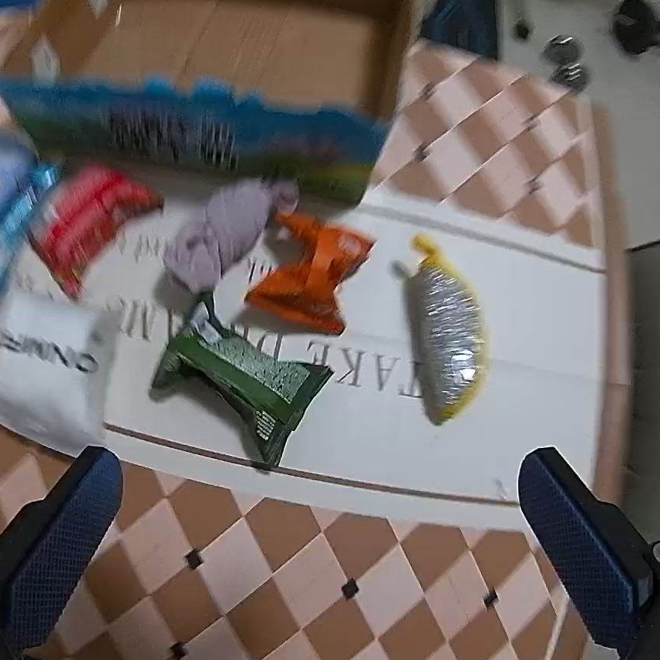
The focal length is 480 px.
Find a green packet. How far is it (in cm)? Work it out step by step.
Pixel: (270, 395)
Endpoints: (170, 340), (300, 419)
Apparent span = sqrt((300 - 170)^2 + (419 - 340)^2) = 152 px
Physical span: about 10.7 cm
Depth = focal length * physical span / apparent span = 480 * 10.7 / 152 = 33.8 cm
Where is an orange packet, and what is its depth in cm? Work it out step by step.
Pixel: (300, 290)
Endpoints: (292, 321), (325, 225)
Apparent span = sqrt((325 - 292)^2 + (321 - 225)^2) = 102 px
Physical span: about 7.6 cm
Depth = focal length * physical span / apparent span = 480 * 7.6 / 102 = 35.8 cm
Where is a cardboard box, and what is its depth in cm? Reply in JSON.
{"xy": [236, 50], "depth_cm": 43.1}
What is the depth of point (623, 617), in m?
0.060
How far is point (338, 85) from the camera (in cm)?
42.8
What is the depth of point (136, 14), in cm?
43.4
